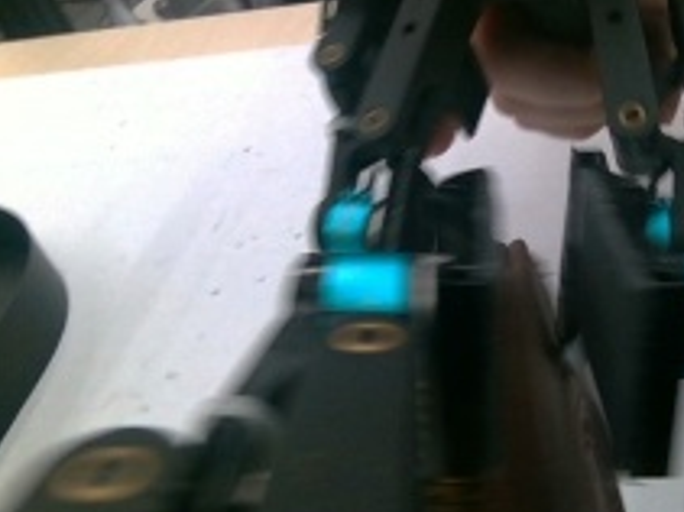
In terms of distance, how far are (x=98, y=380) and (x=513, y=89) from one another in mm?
193

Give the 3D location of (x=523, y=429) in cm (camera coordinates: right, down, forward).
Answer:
(2.5, 2.4, 9.5)

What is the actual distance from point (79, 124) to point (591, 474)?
0.428 metres

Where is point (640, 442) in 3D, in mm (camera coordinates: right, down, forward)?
(38, 24, 86)

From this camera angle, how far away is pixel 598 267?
0.320 ft

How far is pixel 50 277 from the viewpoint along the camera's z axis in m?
0.321

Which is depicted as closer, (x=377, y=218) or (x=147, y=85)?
(x=377, y=218)

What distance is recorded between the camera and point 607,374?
0.301ft

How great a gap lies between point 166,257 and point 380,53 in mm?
197

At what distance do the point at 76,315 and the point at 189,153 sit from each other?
0.115 m

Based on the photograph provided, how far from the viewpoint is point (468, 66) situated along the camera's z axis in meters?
0.180

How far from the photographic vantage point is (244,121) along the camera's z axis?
1.351 ft

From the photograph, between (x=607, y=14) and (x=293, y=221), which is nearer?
(x=607, y=14)

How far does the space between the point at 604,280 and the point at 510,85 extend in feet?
0.378

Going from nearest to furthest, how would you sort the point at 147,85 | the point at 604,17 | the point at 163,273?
the point at 604,17
the point at 163,273
the point at 147,85

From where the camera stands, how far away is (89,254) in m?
0.353

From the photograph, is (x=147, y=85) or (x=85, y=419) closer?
(x=85, y=419)

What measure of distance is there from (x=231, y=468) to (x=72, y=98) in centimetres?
47.1

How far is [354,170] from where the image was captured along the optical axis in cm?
15.8

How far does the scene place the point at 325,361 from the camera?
72 millimetres

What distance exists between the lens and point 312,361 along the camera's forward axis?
7.3cm

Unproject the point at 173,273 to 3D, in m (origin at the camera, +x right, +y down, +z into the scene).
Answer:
(-0.071, 0.007, 0.326)

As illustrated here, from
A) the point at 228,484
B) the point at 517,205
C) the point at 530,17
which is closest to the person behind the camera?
the point at 228,484
